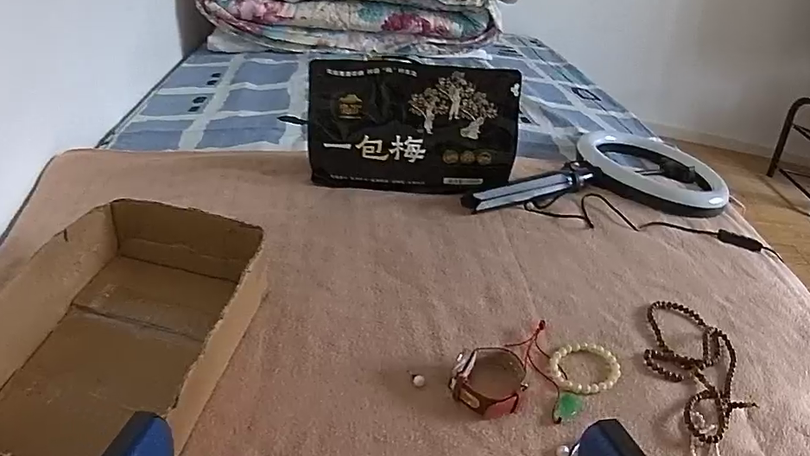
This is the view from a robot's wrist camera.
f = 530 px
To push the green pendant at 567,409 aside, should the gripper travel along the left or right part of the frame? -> right
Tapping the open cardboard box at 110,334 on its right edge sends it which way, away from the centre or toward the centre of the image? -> away from the centre
